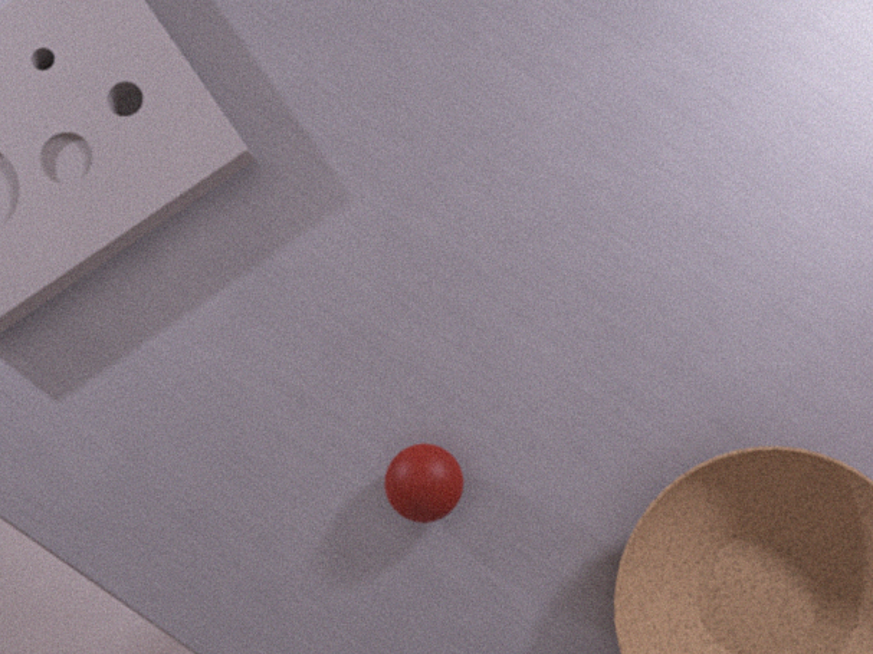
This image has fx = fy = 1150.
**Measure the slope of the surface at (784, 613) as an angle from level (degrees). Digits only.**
0

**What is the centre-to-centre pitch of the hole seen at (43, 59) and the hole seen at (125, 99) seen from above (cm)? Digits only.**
5

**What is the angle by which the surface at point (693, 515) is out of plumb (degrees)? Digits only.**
53

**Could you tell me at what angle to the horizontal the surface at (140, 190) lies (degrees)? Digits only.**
0

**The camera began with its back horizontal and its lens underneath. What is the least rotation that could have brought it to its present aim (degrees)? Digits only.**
7

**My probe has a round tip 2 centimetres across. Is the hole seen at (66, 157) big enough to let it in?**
yep

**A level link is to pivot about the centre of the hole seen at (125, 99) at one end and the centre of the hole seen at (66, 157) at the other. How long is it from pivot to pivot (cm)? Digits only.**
5

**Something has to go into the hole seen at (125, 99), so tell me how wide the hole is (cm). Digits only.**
2

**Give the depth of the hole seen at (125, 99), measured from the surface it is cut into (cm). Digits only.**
2

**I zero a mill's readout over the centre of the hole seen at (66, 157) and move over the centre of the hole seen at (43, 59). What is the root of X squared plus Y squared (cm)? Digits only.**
6

